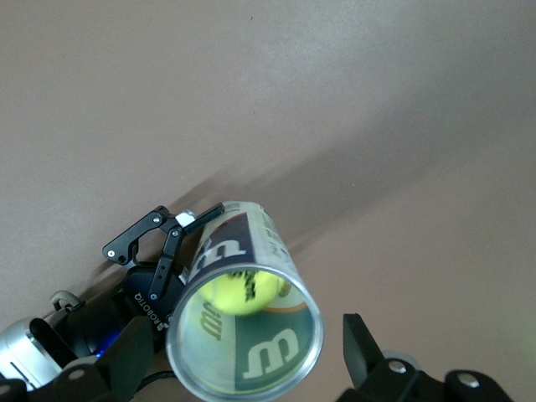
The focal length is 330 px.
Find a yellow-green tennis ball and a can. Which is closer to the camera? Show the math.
Yellow-green tennis ball: pixel (239, 292), depth ≈ 21.9 cm
Can: pixel (255, 356), depth ≈ 19.4 cm
Depths: 19.4 < 21.9
Answer: can
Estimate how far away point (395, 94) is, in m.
0.352
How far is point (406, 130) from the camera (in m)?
0.360
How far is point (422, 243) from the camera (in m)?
0.388
